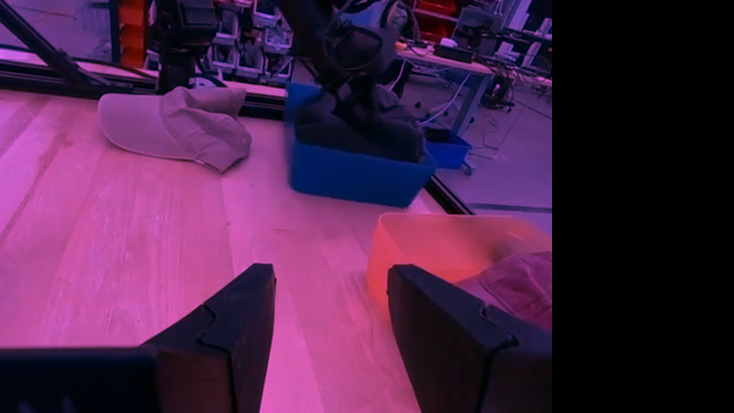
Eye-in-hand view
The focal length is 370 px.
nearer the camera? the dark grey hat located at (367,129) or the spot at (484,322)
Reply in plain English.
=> Going with the spot at (484,322).
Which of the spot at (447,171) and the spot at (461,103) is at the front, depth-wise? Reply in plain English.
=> It's the spot at (447,171).
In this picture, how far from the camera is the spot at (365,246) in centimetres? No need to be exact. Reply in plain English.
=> The spot at (365,246) sits about 40 cm away.
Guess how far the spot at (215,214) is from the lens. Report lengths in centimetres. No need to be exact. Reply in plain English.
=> That's 40 cm.
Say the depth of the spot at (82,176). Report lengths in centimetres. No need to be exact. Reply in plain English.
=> Roughly 41 cm.
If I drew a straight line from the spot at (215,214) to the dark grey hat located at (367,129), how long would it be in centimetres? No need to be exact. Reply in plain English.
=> I'd say 22 cm.
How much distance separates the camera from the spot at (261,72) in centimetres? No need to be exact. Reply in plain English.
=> I'd estimate 223 cm.
